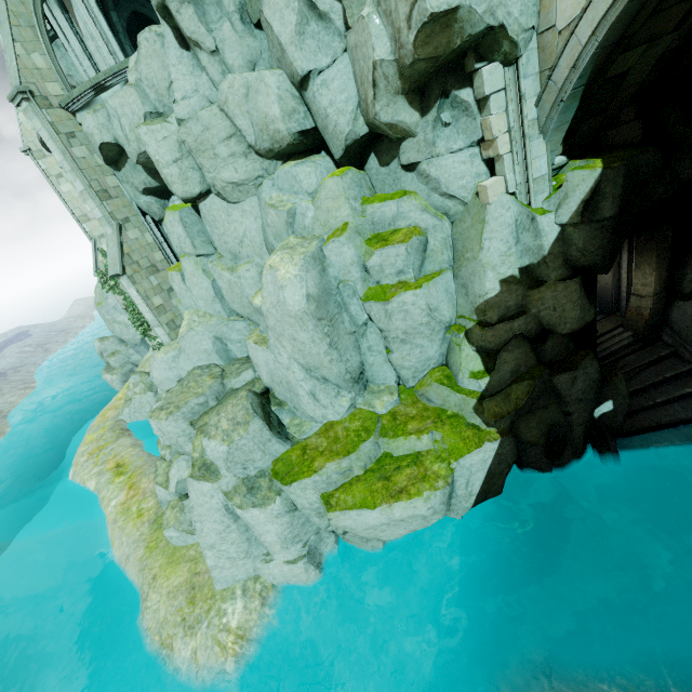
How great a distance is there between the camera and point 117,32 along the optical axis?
18859 millimetres

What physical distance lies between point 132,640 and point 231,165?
15.5 metres

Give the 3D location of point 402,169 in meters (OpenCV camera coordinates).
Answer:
(1.56, -4.86, 9.51)

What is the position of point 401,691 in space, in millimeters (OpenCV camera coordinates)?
(1282, 7956, 7969)

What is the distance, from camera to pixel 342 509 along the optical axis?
913cm

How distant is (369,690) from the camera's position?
8180 mm

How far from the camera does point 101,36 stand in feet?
46.3

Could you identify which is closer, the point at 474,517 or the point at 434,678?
the point at 434,678

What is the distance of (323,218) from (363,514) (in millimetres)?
8350

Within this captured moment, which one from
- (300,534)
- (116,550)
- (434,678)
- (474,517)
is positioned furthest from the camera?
(116,550)

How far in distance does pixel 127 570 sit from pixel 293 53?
17.5 m

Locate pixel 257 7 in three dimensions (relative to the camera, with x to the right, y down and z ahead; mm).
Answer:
(-2246, -8641, 8820)

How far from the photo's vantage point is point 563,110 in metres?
7.13

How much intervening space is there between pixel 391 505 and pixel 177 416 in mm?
7723

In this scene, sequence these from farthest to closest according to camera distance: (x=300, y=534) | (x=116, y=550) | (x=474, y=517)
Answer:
(x=116, y=550) > (x=474, y=517) > (x=300, y=534)

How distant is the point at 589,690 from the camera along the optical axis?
6715 mm

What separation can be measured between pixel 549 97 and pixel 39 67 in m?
16.9

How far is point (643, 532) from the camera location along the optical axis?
29.1 feet

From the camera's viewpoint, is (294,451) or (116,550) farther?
(116,550)

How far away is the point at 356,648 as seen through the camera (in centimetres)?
895

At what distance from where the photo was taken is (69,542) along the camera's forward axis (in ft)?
54.5

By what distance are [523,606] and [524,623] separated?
39 cm

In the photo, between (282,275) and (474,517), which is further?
(474,517)
